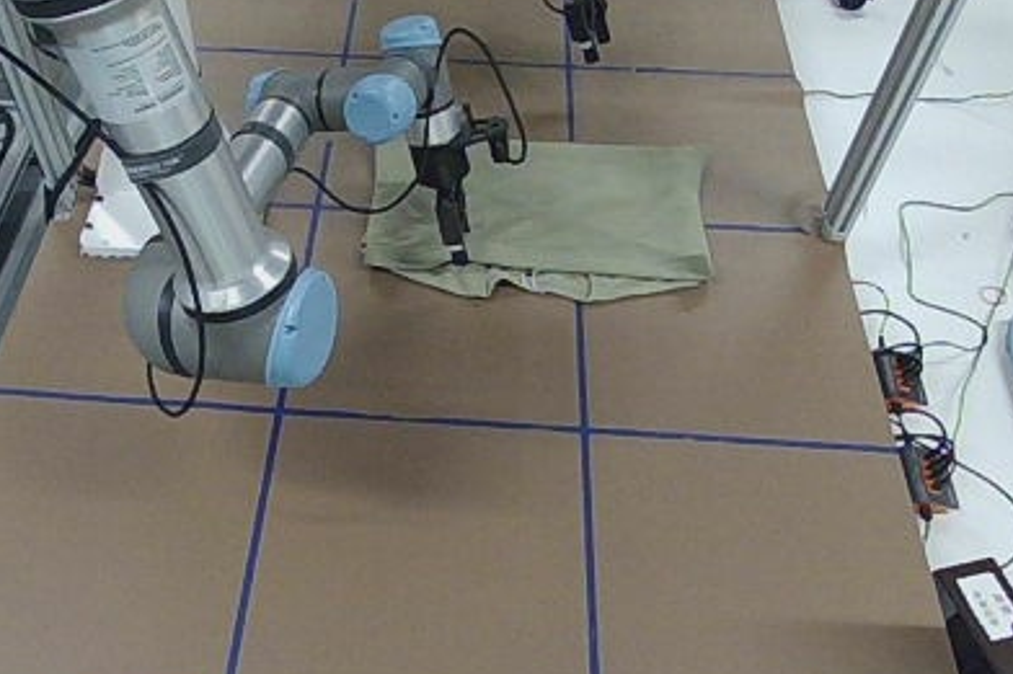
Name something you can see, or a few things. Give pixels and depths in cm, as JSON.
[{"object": "orange black connector block", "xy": [900, 367], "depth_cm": 136.5}]
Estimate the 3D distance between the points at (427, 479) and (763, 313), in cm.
55.9
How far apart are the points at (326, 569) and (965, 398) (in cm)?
97.6
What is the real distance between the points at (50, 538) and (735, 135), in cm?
124.0
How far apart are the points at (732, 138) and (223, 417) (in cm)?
97.3
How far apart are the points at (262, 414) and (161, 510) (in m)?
0.184
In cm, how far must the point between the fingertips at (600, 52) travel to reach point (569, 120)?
11.5
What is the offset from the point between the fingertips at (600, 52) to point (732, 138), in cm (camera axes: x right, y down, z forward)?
22.5, 12.9, 3.1
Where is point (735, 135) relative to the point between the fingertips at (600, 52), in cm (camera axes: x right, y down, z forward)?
23.0, 12.4, 3.3
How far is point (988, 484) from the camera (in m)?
1.310
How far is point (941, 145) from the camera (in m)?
1.741
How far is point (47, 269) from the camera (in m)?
1.397
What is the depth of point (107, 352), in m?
1.308
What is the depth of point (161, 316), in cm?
92.0
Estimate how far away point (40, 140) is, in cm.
138.0
